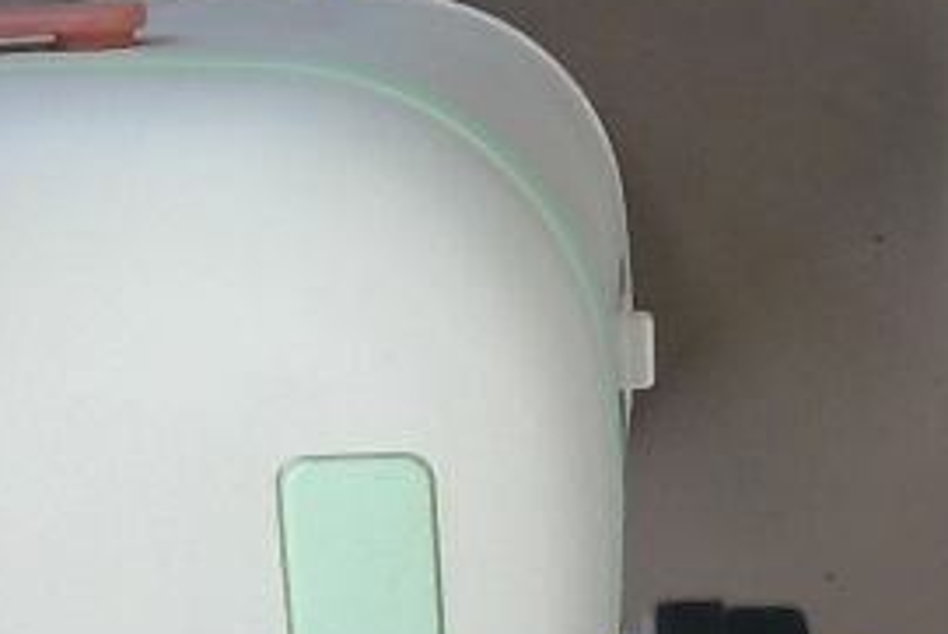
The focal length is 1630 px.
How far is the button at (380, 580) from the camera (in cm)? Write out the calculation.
Actual size ≈ 2.5 cm
Edge pixels: (287, 587), (437, 576)
Apparent size = √((437 − 287)² + (587 − 576)²) = 150 px
Depth = focal length × actual size ÷ apparent size = 1630 × 2.5 ÷ 150 = 27.2 cm
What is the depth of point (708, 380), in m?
0.459
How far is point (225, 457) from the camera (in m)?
0.269
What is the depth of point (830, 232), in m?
0.448
